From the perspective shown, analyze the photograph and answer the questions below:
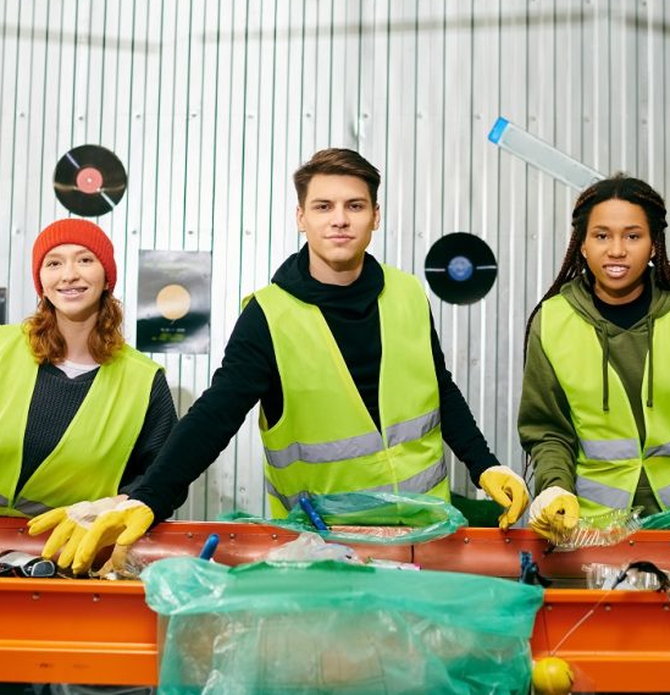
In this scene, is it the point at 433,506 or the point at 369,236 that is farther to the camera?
the point at 369,236

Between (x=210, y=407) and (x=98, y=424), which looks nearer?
(x=210, y=407)

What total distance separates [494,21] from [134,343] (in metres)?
2.01

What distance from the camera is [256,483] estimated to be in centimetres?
350

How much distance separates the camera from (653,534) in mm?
1724

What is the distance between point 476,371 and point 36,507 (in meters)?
1.92

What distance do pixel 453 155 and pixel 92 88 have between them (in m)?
1.53

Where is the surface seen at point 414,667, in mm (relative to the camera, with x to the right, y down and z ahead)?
(98, 396, 1065)

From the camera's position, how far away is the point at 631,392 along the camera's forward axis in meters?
2.19

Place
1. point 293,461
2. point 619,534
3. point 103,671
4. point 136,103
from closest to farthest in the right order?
point 103,671, point 619,534, point 293,461, point 136,103

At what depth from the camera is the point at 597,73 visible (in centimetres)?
354

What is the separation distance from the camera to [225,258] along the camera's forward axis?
3525 mm

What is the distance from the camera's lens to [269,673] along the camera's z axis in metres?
1.05

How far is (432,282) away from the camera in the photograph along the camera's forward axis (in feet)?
11.6

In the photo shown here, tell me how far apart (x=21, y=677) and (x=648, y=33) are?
3.43 metres

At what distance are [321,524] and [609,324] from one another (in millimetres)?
978

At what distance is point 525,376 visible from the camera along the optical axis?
90.8 inches

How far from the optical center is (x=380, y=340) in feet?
7.01

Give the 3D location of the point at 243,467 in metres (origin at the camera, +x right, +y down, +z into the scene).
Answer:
(-0.38, 0.49, 3.50)

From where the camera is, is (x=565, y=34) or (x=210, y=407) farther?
(x=565, y=34)

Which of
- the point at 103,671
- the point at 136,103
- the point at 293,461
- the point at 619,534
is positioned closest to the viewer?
the point at 103,671

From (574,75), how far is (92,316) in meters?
2.29

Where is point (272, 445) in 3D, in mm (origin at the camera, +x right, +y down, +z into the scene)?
(-157, 245, 2146)
